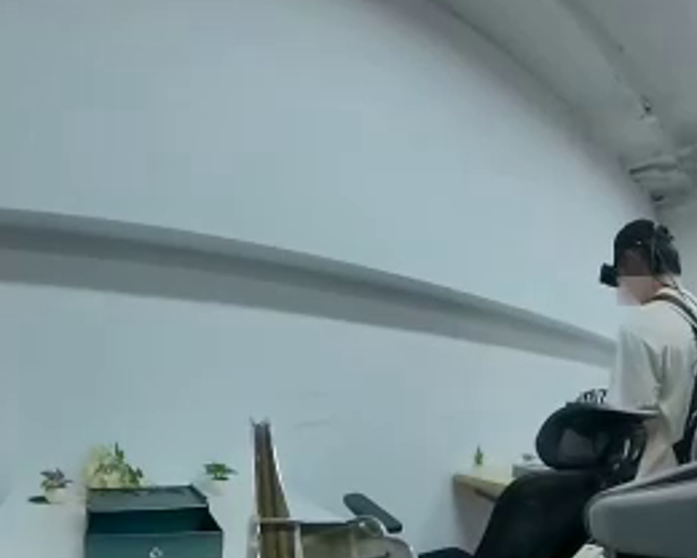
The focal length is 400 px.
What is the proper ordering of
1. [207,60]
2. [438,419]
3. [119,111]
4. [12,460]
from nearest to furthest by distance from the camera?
[12,460], [119,111], [207,60], [438,419]

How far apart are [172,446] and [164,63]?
3.735 ft

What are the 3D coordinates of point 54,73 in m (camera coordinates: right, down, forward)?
(-0.744, -0.606, 0.892)

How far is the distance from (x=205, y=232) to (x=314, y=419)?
702 millimetres

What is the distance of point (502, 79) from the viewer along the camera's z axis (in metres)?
2.285

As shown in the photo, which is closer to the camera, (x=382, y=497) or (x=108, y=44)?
(x=108, y=44)

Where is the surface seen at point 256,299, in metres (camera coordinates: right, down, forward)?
(-0.287, 0.059, 1.253)

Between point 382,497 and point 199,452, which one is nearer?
point 199,452

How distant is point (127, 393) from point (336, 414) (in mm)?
704

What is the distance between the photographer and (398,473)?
4.754ft

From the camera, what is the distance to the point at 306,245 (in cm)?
122.1

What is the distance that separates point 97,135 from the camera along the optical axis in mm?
925

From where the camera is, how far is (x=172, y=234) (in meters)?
1.034

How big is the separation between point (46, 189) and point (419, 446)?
60.45 inches

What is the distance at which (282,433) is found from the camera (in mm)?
1205

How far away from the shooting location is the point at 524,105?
7.731 feet

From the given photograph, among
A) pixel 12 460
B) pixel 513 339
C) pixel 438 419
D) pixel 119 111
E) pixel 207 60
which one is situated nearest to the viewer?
pixel 12 460

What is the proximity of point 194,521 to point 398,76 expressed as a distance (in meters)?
1.752

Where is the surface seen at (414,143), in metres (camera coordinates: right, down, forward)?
(0.263, -0.528, 1.634)

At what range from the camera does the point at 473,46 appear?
2.190 meters

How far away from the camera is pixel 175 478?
0.970m

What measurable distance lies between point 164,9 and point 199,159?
0.566m

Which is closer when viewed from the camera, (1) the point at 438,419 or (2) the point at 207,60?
(2) the point at 207,60
